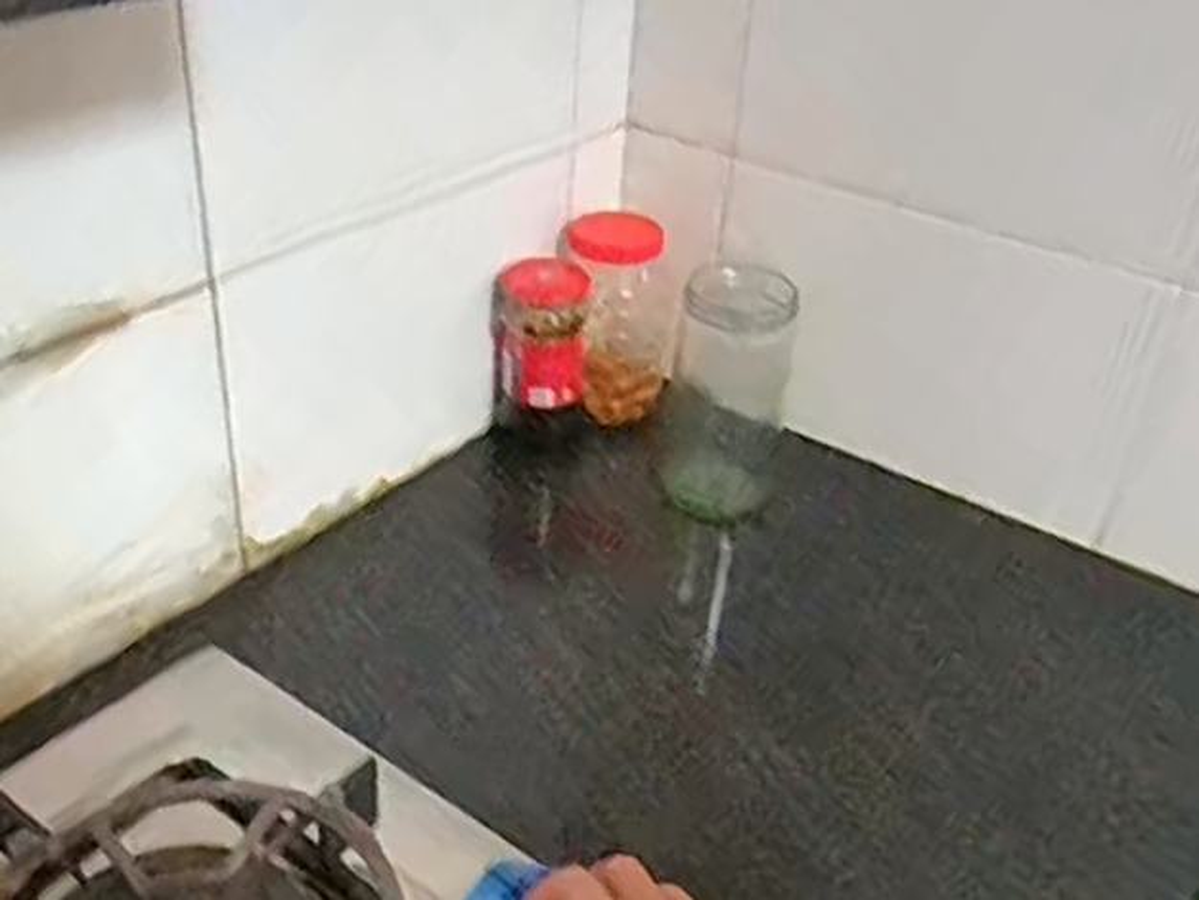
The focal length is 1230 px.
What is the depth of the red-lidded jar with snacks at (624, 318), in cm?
97.2
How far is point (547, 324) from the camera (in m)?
0.889
